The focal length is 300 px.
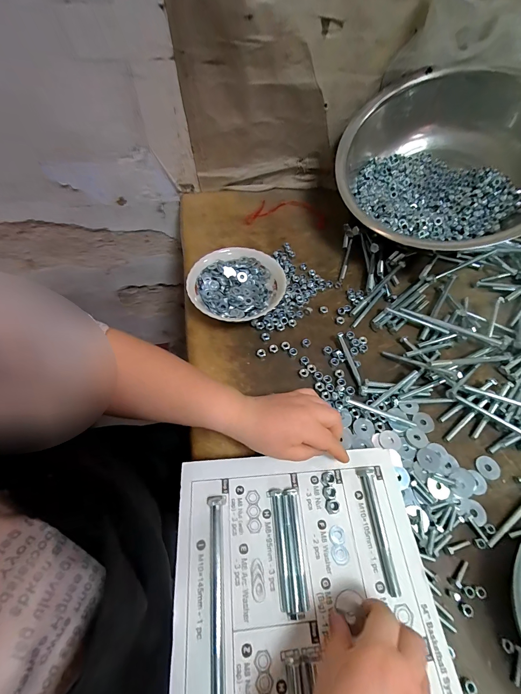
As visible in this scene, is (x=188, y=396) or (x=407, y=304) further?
(x=407, y=304)

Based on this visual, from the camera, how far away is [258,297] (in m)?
0.489

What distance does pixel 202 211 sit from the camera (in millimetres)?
629

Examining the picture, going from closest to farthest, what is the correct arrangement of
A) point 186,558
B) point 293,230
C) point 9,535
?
point 9,535, point 186,558, point 293,230

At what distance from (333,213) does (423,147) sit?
21.3 centimetres

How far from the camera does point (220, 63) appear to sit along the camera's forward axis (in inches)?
19.85

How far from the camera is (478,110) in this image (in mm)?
504

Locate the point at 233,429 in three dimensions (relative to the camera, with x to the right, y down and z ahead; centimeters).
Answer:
(-2.8, 8.4, 30.8)

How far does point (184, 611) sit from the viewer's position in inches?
10.63

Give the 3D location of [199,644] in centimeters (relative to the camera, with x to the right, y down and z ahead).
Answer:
(-5.2, 25.5, 25.9)

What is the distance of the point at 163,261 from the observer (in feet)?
2.663

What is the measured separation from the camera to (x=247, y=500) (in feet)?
1.056

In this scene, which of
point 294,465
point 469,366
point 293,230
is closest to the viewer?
point 294,465

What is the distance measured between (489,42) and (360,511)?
753 mm

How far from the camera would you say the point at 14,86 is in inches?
17.78

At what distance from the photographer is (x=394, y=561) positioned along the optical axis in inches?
11.75

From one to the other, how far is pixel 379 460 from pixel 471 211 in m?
0.477

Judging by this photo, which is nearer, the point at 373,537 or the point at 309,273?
the point at 373,537

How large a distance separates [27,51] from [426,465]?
0.723m

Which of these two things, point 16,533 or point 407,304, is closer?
point 16,533

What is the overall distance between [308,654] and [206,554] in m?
0.118

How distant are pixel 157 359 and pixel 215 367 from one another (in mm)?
125

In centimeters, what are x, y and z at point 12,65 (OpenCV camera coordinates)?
(-34.3, -39.0, 41.9)
